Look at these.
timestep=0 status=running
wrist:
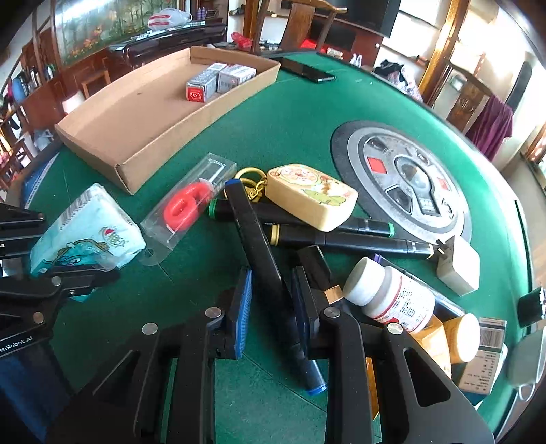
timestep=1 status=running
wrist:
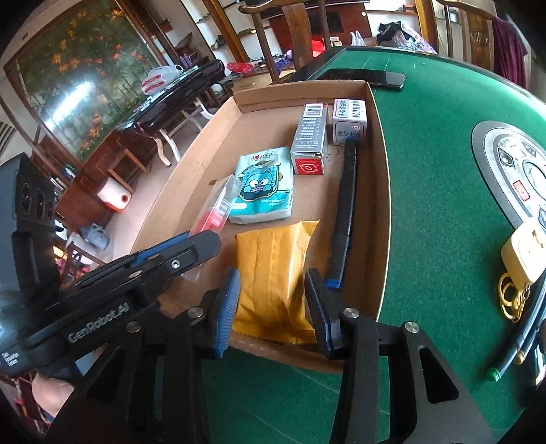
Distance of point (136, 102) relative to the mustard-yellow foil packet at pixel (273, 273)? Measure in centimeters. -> 309.8
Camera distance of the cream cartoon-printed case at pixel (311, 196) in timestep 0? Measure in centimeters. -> 13.2
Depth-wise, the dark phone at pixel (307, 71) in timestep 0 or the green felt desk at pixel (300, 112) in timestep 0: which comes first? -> green felt desk
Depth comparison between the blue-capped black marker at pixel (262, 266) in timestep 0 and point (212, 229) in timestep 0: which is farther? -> point (212, 229) in timestep 0
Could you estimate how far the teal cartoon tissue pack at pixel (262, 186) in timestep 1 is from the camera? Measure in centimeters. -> 16.9
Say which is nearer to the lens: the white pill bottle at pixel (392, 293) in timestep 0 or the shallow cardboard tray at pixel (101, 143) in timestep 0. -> white pill bottle
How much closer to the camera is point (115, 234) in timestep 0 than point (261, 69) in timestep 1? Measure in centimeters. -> 179.0
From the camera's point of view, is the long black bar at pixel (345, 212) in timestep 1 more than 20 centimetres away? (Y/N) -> N
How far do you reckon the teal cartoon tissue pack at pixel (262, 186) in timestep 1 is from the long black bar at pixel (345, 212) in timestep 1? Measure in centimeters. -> 6.8
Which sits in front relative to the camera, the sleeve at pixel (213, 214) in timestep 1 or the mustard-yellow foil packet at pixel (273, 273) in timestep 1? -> mustard-yellow foil packet
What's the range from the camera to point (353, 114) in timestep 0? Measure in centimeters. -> 27.0
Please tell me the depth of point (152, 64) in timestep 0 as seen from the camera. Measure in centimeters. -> 24.0
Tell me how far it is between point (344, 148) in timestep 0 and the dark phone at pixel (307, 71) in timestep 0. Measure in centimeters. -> 24.9
